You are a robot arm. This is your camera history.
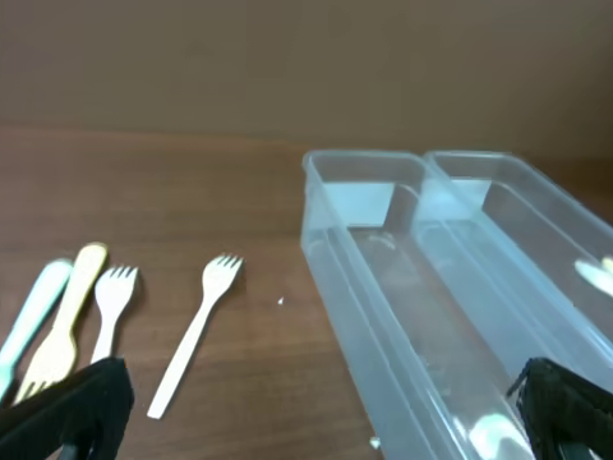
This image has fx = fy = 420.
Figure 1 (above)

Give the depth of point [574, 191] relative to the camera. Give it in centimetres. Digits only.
65.8

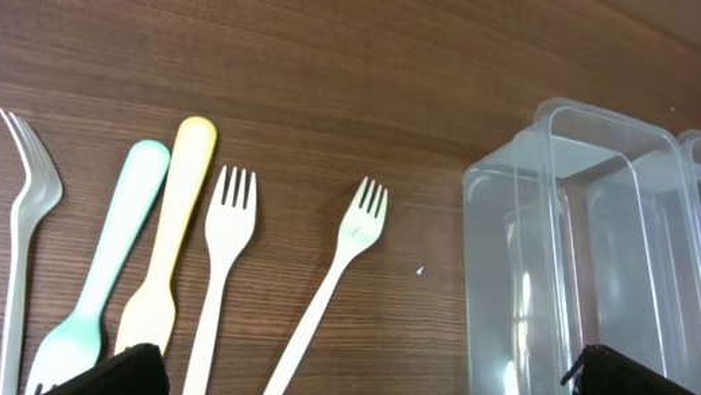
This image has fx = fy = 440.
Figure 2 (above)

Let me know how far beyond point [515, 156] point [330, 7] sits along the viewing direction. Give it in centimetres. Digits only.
6.1

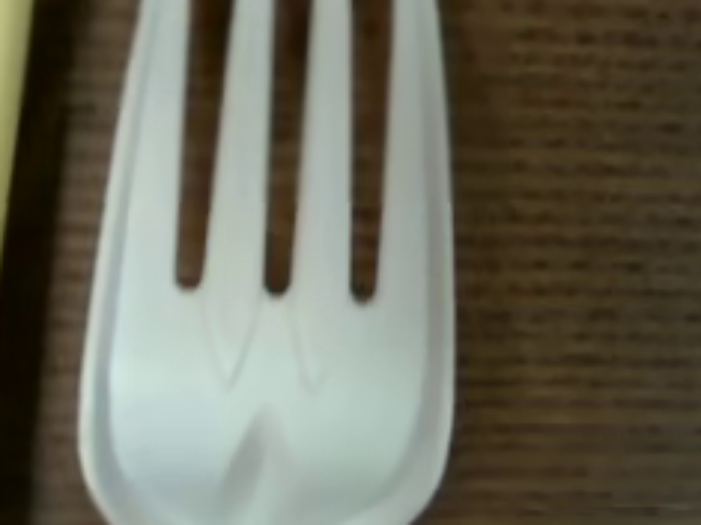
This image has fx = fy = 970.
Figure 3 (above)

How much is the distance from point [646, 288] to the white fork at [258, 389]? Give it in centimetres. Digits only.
3.7

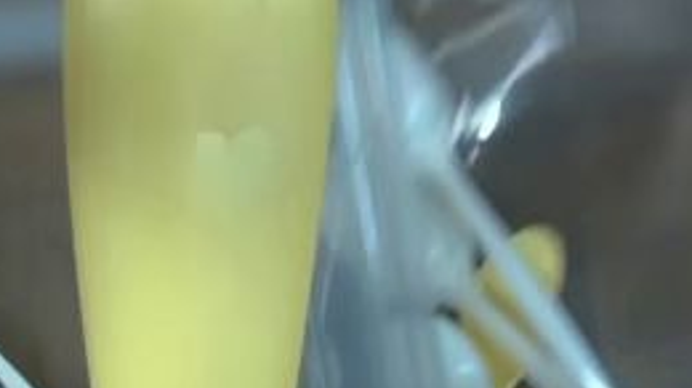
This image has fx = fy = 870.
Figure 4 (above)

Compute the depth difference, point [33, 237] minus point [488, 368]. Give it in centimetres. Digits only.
-5.7

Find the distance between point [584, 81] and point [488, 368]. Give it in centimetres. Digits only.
11.0

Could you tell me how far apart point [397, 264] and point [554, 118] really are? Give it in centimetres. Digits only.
8.3

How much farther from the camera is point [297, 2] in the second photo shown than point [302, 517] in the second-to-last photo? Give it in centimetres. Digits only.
25.4

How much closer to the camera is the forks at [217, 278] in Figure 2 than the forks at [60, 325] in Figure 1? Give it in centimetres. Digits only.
5.6

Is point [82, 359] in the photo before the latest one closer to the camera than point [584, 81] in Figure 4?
Yep

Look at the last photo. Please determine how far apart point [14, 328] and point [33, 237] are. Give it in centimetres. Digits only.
2.8

